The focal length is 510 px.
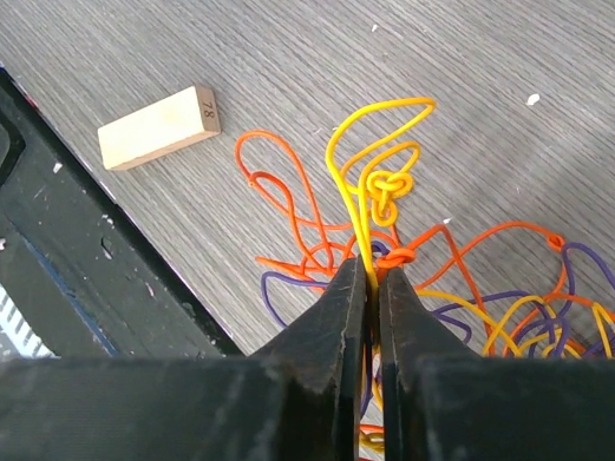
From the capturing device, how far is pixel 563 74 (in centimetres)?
18.9

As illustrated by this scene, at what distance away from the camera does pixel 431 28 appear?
216 mm

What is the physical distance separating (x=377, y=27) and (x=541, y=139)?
9.1 centimetres

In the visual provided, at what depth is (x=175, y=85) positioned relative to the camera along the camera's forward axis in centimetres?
29.6

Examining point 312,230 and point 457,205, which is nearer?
point 457,205

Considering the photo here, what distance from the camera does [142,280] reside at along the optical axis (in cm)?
31.7

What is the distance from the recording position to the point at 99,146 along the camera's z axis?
0.330m

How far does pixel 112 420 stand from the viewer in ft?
0.112

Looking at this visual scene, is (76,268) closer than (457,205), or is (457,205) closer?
(457,205)

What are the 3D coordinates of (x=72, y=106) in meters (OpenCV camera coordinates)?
(-0.145, -0.078, 0.341)

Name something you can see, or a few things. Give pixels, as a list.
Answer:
- yellow strand [358,208]

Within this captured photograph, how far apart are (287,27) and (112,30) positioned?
0.125 m

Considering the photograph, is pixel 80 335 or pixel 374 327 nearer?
pixel 374 327

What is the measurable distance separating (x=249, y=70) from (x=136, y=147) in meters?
0.077

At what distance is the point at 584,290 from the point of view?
19.0 centimetres

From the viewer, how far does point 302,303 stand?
10.24 inches

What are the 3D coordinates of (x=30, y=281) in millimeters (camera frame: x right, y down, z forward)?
(-179, 33, 364)
